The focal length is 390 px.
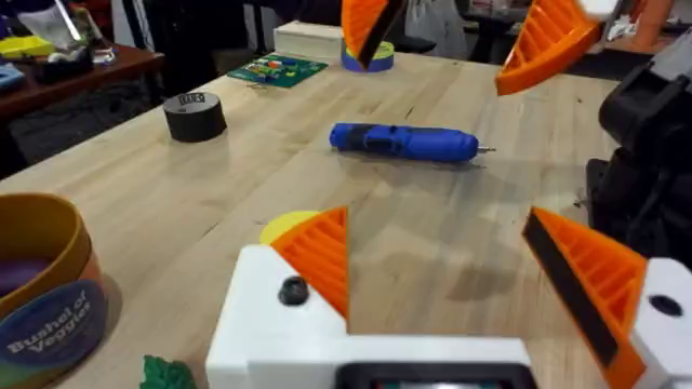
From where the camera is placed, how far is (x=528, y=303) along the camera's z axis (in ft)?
1.173

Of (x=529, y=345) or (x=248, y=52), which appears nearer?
(x=529, y=345)

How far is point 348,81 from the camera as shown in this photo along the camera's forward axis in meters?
0.822

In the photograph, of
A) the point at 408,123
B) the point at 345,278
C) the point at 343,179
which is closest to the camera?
the point at 345,278

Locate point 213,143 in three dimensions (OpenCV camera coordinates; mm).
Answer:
(-200, -86, 608)

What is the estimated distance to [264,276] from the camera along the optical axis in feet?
0.459

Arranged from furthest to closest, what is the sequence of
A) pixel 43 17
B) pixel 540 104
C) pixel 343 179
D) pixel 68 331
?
pixel 43 17 > pixel 540 104 > pixel 343 179 > pixel 68 331

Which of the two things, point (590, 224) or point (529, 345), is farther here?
point (590, 224)

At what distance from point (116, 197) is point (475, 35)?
5.783ft

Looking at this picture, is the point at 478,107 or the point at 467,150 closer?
the point at 467,150

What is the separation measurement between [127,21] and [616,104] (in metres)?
3.137

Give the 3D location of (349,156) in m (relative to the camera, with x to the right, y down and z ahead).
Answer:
(0.010, -0.062, 0.575)

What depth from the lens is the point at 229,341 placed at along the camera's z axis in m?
0.115

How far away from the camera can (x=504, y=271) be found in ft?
1.274

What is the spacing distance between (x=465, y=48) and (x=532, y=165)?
1.303 metres

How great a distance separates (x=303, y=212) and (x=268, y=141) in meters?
0.215

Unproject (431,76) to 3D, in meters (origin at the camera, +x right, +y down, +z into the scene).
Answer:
(0.192, -0.264, 0.849)

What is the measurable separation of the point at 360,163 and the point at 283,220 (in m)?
0.171

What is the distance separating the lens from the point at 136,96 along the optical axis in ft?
10.766

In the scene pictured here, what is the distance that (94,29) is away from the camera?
1.393 meters

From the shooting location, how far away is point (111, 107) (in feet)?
10.206

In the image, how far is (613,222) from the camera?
1.394 ft

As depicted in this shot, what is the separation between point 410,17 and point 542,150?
3.623 ft
